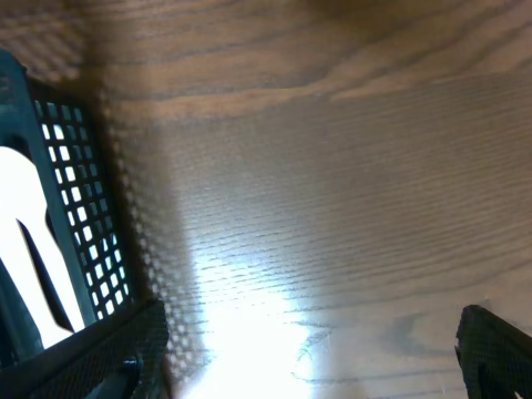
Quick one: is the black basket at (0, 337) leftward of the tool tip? Yes
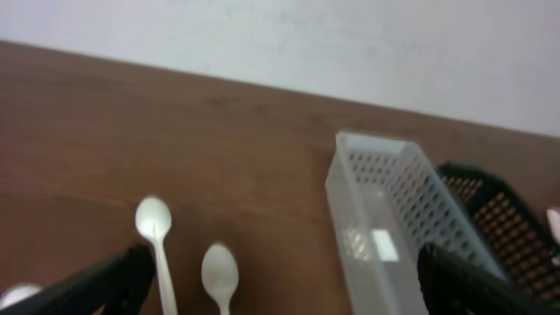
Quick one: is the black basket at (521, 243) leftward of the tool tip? No
